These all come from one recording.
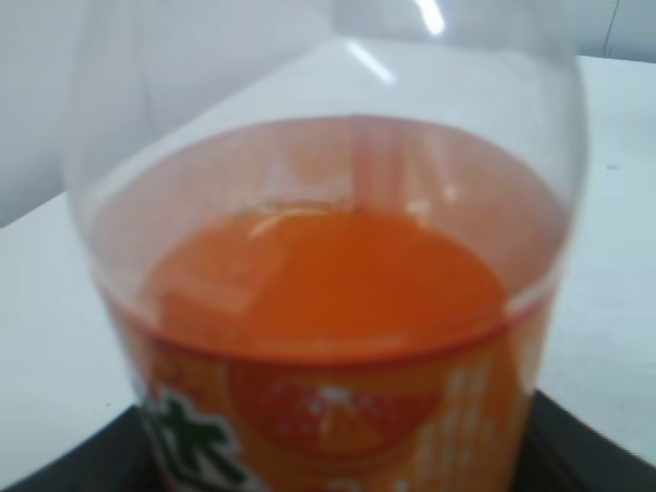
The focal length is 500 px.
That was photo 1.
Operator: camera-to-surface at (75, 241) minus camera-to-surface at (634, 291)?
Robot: Estimated 0.050 meters.
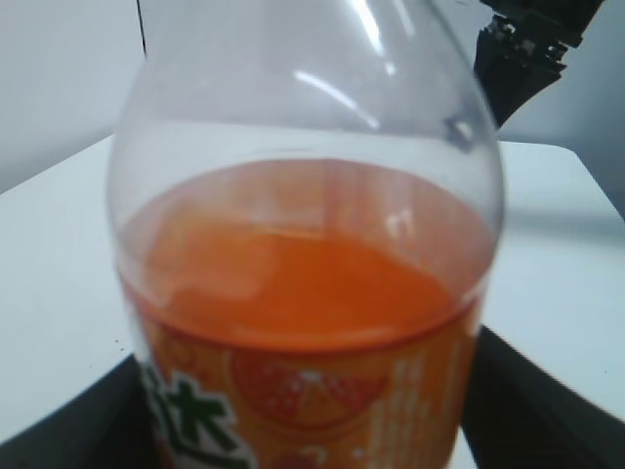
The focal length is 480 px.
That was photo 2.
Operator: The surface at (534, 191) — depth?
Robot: Estimated at 0.451 meters.
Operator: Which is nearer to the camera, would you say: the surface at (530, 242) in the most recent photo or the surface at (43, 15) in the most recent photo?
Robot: The surface at (530, 242) in the most recent photo.
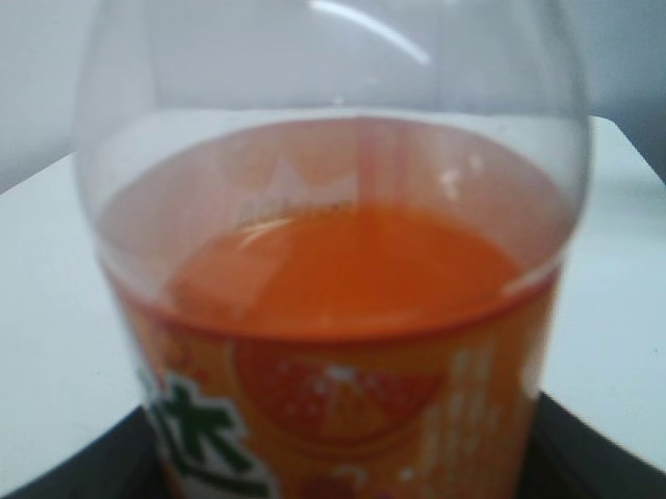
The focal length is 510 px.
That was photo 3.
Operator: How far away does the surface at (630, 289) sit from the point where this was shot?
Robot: Somewhere near 0.296 meters.
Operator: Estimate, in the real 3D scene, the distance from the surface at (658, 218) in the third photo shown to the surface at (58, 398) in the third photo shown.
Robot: Looks like 0.386 meters.
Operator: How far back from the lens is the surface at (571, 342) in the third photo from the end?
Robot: 0.248 meters, roughly.
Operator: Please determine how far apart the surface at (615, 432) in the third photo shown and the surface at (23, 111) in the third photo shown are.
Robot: approx 0.556 meters
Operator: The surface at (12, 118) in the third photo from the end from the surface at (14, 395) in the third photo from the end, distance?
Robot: Close to 0.203 meters.
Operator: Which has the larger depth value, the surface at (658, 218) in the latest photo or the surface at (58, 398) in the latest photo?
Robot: It's the surface at (658, 218) in the latest photo.
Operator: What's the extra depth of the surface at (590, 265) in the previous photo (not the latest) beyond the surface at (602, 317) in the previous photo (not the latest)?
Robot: 0.051 meters more distance.
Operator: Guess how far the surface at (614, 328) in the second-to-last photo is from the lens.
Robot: Approximately 0.286 meters.
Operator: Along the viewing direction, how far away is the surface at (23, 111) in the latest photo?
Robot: Around 0.512 meters.
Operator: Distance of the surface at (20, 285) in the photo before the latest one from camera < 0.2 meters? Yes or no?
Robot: No
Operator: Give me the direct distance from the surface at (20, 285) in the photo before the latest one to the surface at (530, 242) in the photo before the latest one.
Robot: Looks like 0.359 meters.
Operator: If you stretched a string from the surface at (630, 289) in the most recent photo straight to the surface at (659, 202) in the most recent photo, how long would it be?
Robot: Around 0.128 meters.
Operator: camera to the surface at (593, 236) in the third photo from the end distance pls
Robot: Somewhere near 0.316 meters.
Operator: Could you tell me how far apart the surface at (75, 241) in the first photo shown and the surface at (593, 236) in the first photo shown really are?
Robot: I'd say 0.327 meters.
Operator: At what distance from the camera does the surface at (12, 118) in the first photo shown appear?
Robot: About 0.347 meters.
